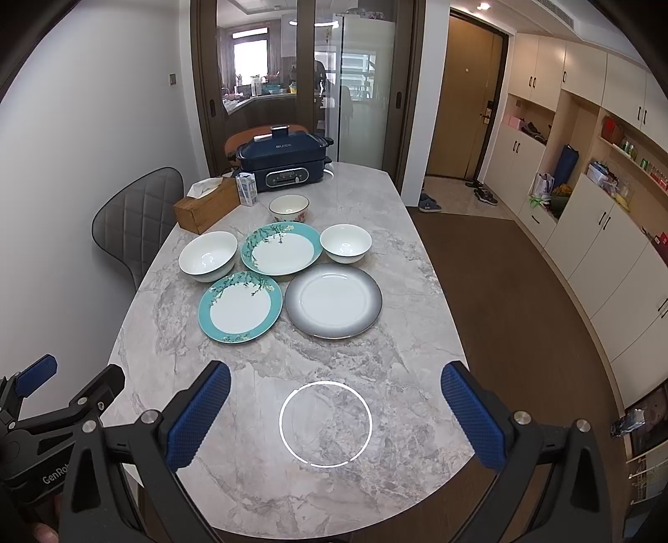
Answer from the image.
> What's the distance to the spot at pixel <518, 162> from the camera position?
2123 mm
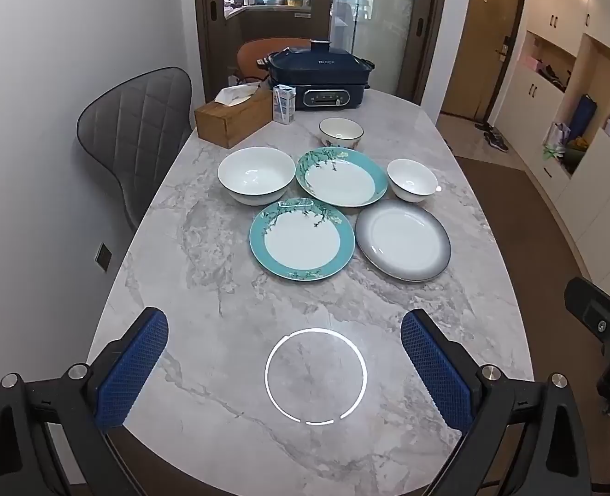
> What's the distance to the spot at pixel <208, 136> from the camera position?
696 mm
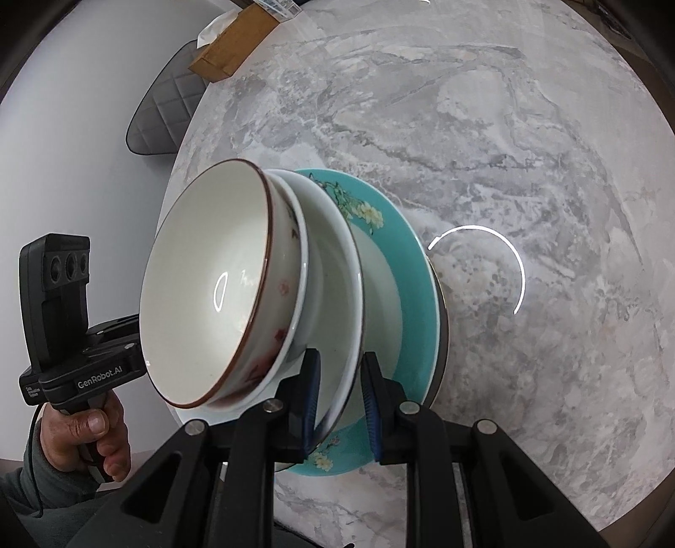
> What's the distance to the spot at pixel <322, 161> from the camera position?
212 mm
